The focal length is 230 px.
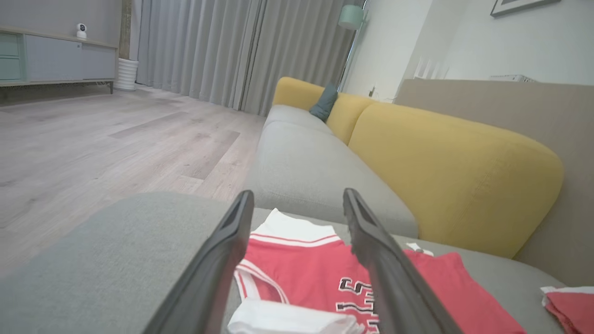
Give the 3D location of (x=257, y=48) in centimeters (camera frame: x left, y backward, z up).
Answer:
(57.9, -334.8, 191.6)

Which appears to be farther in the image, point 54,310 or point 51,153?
point 51,153

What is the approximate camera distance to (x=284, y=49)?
11.078ft

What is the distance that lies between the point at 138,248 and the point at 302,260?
0.748 feet

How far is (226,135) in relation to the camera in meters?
2.156

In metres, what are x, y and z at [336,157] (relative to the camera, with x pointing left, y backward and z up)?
(-0.187, -1.061, 0.091)

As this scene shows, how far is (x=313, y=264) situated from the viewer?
0.337 metres

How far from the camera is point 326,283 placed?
0.311 m

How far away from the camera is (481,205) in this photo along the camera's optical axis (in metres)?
0.629

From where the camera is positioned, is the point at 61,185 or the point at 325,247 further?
the point at 61,185

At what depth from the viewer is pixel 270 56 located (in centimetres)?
340.3

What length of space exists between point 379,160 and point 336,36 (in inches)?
117.22

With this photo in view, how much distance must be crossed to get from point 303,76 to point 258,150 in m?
2.913

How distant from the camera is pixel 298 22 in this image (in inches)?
128.12

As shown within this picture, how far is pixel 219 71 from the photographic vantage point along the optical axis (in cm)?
342.2

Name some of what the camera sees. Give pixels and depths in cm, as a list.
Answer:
- jersey (315, 273): 32.1 cm

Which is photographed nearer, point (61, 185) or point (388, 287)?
point (388, 287)

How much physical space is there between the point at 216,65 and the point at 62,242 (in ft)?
11.979
